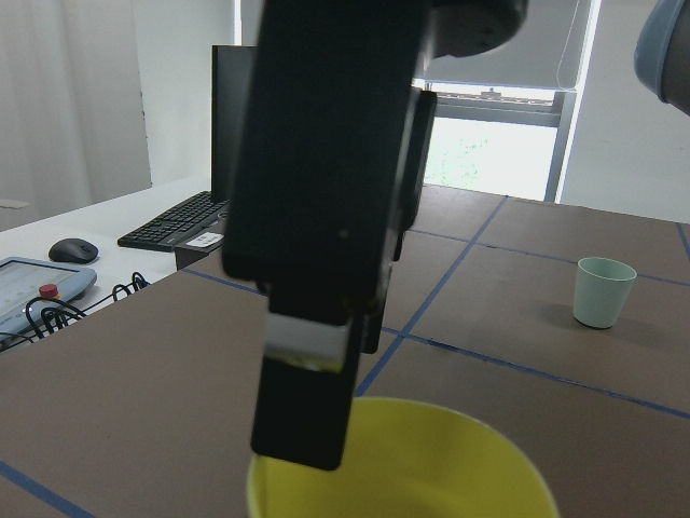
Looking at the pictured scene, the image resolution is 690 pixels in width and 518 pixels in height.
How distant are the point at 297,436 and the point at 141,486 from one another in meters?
0.402

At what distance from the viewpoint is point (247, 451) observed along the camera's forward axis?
480 millimetres

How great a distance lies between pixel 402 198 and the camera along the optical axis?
103 millimetres

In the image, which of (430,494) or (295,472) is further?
(430,494)

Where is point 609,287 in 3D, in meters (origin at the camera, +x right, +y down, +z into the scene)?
(0.363, 0.037, 0.686)

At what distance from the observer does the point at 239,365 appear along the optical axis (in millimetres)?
606

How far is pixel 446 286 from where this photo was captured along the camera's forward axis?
0.825 m

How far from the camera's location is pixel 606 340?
691 mm

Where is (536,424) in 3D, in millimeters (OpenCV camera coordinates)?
(203, 174, 531)

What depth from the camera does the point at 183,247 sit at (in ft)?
3.147

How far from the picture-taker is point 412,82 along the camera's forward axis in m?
0.081

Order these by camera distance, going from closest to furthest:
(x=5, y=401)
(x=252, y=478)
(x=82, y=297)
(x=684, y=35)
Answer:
(x=252, y=478) → (x=684, y=35) → (x=5, y=401) → (x=82, y=297)

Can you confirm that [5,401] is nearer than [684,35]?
No

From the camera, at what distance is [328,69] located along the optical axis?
3.20 inches

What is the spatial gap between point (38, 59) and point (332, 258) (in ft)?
7.573

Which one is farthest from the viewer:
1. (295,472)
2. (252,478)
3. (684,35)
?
(684,35)

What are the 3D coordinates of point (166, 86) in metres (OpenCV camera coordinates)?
(-0.702, -0.685, 1.968)

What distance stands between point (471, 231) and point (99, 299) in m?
0.736

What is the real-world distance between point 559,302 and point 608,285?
113mm

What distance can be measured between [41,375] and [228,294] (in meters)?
0.272

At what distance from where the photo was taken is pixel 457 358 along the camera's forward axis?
63.6 centimetres

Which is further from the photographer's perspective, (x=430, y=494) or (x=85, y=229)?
(x=85, y=229)

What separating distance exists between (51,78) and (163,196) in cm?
96.8
